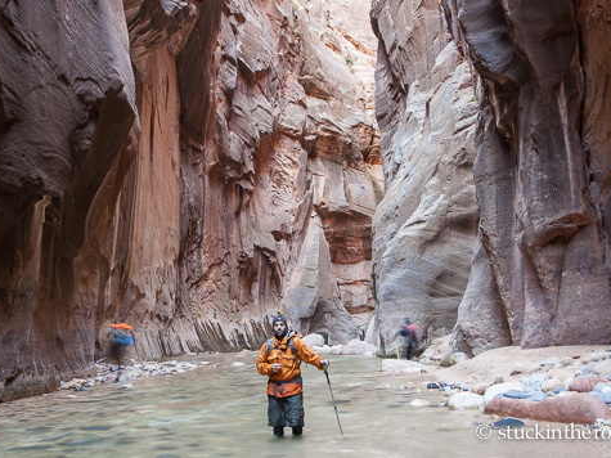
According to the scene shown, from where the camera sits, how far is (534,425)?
19.4ft

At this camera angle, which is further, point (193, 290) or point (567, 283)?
point (193, 290)

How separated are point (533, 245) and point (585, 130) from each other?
2421mm

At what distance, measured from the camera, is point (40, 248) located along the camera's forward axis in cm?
1060

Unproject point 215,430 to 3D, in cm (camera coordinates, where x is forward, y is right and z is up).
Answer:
(652, -99, -221)

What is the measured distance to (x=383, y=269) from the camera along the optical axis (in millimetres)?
22839

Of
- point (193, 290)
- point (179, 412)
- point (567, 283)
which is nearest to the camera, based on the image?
point (179, 412)

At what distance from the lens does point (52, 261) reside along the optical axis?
11237mm

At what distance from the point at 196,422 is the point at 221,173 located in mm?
25826

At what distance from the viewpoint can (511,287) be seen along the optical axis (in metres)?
13.7

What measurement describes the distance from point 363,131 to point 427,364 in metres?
38.4

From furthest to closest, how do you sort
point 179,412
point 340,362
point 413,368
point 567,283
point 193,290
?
1. point 193,290
2. point 340,362
3. point 413,368
4. point 567,283
5. point 179,412

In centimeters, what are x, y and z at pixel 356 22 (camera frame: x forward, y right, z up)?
(6809, 583, 2346)

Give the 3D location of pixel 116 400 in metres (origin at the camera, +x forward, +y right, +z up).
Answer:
(9.35, -2.99, -2.71)

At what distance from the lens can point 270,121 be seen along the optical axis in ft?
127

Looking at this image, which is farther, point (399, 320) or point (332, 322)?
point (332, 322)

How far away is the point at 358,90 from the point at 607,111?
146 ft

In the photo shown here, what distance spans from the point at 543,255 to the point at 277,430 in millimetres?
7879

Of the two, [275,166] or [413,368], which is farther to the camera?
[275,166]

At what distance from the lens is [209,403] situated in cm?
899

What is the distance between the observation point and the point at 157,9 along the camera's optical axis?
577 inches

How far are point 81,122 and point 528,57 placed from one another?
870 cm

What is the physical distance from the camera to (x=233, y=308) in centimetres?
3320
